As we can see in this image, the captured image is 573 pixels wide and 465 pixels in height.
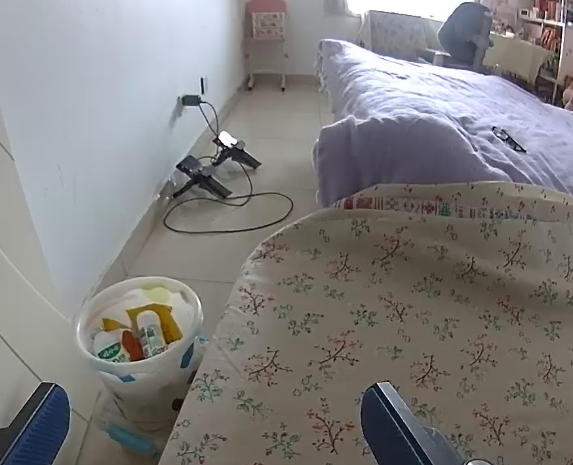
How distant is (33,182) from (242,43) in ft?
9.222

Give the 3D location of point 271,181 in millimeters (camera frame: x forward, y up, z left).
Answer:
(1665, 210, 61)

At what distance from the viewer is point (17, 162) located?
609 mm

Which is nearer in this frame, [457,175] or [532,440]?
[532,440]

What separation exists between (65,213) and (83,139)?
0.190m

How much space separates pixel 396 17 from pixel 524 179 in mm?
2610

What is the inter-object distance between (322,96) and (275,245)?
259.7 cm

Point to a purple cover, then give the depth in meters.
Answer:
(531, 164), 0.704 meters

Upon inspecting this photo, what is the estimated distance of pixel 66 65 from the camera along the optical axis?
0.741 metres

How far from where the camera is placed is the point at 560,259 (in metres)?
0.569

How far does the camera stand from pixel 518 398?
43.4cm

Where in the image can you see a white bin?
[139,353]

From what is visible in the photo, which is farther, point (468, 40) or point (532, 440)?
point (468, 40)

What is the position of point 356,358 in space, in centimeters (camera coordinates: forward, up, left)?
(48.7, -15.6, -9.2)

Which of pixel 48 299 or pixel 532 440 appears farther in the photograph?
pixel 48 299

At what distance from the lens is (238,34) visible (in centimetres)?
290.4

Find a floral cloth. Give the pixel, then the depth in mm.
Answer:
(400,334), 525 mm

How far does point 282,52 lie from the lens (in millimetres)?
3211

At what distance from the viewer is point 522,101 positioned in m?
1.381

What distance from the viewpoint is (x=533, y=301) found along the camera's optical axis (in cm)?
55.7
